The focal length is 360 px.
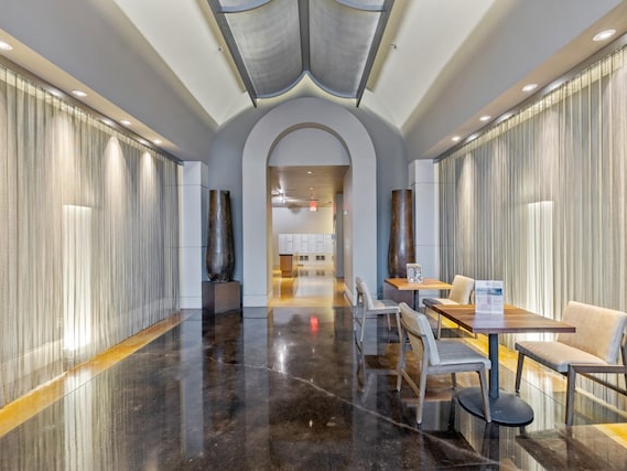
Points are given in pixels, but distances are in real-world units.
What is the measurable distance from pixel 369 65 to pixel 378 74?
0.91 m

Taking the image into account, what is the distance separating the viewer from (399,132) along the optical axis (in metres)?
7.52

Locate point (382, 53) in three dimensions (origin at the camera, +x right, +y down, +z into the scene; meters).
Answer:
(1.12, -2.94, 5.76)

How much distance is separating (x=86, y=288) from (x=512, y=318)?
460 centimetres

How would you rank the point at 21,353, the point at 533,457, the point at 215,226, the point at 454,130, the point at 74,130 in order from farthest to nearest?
the point at 215,226, the point at 454,130, the point at 74,130, the point at 21,353, the point at 533,457

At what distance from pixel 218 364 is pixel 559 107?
14.9 feet

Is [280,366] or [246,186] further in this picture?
[246,186]

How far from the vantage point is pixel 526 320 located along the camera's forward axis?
9.84 ft

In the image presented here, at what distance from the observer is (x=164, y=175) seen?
20.9 ft

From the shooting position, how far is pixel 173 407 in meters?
3.05

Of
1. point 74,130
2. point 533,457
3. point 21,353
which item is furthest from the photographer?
point 74,130

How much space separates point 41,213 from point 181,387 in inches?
87.5

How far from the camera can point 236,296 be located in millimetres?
7057

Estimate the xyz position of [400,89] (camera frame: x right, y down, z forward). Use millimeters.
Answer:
(1545, -2586, 6338)

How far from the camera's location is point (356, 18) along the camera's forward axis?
4745mm

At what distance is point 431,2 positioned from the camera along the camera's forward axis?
13.7ft

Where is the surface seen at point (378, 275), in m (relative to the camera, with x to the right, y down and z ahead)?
(1.37, 0.84, 7.55)

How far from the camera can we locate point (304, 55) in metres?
6.34

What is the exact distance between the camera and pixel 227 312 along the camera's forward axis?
677 cm

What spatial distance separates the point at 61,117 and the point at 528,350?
17.0ft

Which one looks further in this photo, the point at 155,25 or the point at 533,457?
the point at 155,25

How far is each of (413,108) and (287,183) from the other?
4556mm

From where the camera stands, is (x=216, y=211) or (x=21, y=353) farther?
(x=216, y=211)
